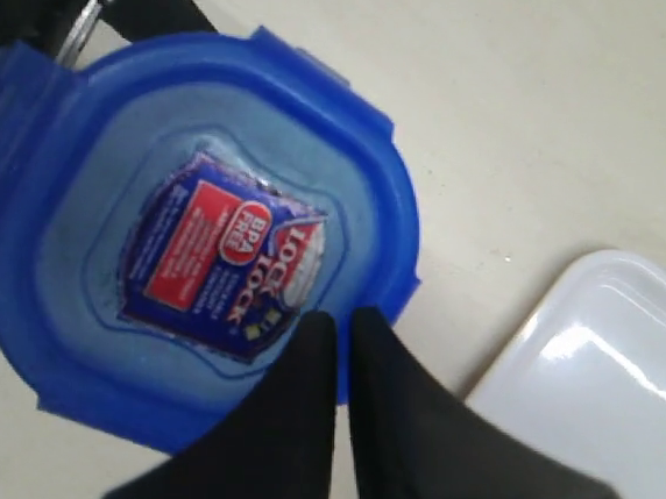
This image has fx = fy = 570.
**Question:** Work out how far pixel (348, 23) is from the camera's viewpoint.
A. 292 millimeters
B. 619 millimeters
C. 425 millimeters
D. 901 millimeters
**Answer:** A.

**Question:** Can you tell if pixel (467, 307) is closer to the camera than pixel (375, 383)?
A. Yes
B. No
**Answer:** B.

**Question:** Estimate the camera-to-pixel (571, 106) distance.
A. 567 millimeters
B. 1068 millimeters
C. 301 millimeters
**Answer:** C.

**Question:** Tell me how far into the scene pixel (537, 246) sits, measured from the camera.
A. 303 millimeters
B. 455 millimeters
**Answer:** A.

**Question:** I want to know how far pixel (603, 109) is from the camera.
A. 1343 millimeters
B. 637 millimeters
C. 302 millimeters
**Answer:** C.

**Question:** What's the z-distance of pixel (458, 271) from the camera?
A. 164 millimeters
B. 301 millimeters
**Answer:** B.

